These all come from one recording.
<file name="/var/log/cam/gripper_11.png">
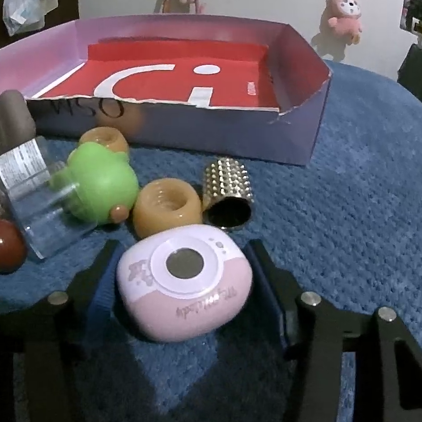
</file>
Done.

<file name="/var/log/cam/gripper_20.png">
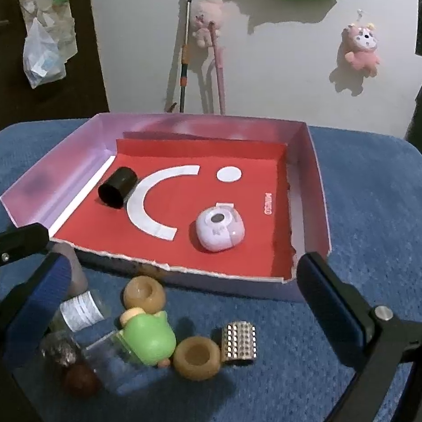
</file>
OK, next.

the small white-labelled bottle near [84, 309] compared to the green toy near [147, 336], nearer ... the green toy
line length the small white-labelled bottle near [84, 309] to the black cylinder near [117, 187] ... 0.154 meters
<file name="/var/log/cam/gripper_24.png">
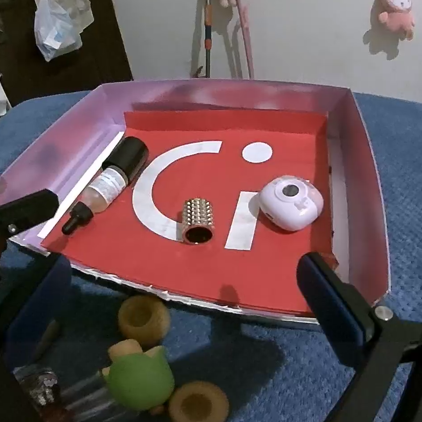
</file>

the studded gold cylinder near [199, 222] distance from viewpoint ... 0.205 meters
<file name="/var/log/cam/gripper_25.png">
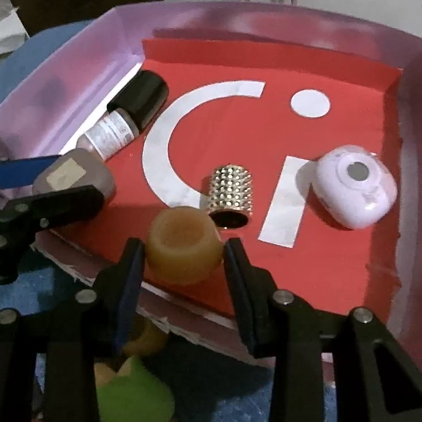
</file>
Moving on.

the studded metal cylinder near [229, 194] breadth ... 0.026 meters
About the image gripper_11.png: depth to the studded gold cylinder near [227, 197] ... 0.124 meters
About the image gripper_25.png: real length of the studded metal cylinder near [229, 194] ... 0.038 meters
